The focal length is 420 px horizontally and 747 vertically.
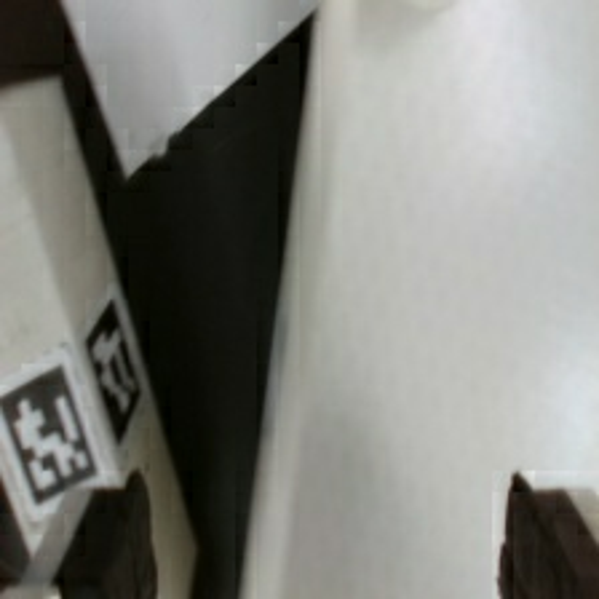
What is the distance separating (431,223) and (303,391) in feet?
0.175

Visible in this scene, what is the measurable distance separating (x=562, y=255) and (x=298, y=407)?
0.092 metres

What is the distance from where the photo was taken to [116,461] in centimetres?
12.0

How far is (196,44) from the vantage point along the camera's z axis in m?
0.127

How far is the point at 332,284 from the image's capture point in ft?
0.459

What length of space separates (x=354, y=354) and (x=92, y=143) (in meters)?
0.092

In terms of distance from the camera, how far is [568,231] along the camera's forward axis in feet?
0.453

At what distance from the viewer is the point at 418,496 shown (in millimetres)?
154

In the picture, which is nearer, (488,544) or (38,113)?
(38,113)

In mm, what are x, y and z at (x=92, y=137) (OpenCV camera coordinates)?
(-65, -27, 131)

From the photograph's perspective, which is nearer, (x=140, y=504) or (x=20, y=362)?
(x=140, y=504)

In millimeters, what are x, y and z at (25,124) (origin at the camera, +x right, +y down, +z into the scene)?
(-71, -25, 108)

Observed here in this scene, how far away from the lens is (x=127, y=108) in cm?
13.0

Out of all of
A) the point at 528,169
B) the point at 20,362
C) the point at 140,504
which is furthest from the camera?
the point at 528,169

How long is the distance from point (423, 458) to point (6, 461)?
130 mm

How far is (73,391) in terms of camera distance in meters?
0.114

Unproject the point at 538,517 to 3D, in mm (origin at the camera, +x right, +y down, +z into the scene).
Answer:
(42, 22, 75)

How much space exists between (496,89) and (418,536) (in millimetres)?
91

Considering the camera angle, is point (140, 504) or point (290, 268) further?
point (290, 268)

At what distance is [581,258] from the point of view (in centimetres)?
14.0

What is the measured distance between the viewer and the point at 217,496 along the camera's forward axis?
0.507ft

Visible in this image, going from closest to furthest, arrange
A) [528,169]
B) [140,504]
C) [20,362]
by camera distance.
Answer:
[140,504]
[20,362]
[528,169]

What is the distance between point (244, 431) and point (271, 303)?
0.095 ft
